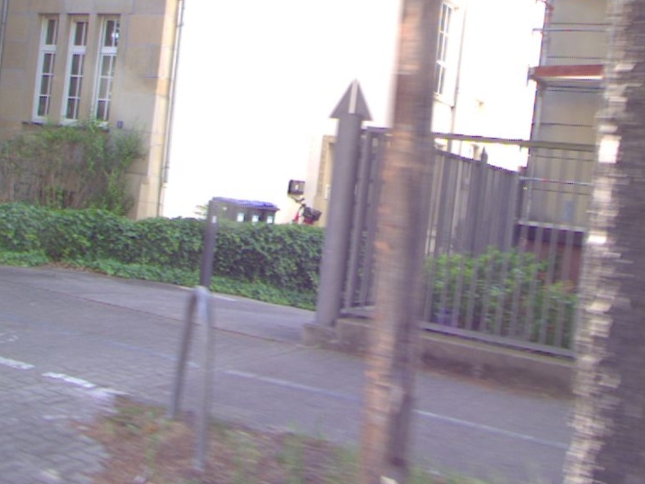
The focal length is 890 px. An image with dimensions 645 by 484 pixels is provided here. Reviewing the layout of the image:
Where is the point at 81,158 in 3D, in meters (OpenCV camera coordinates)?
(-4.54, -1.53, 16.79)

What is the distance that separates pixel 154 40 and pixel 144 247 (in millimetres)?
4938

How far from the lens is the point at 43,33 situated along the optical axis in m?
18.8

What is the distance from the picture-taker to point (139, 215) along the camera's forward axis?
17199 millimetres

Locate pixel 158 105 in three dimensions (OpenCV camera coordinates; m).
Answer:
(-3.15, -2.54, 17.10)

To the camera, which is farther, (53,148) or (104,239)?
(53,148)

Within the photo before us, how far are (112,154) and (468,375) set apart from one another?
1149cm

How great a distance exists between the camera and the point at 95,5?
17875 millimetres

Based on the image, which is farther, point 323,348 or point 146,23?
point 146,23

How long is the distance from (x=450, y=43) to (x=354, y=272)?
4.89 meters

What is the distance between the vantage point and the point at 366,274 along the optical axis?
8502 mm

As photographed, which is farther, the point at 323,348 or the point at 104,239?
the point at 104,239

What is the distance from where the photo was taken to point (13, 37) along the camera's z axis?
19001mm

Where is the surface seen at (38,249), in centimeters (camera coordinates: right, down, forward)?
(-417, 10, 1312)

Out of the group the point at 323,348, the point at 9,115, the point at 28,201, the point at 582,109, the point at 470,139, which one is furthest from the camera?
the point at 9,115

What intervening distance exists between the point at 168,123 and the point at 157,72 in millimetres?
969

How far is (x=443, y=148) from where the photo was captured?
11.8ft

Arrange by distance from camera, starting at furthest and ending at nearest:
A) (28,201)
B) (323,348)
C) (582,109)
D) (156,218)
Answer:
1. (156,218)
2. (28,201)
3. (582,109)
4. (323,348)

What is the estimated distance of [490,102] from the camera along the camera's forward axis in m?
24.3

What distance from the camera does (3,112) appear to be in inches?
753

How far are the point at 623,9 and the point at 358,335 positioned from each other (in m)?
5.31

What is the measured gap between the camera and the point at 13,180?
52.8ft

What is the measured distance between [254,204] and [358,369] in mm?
12005
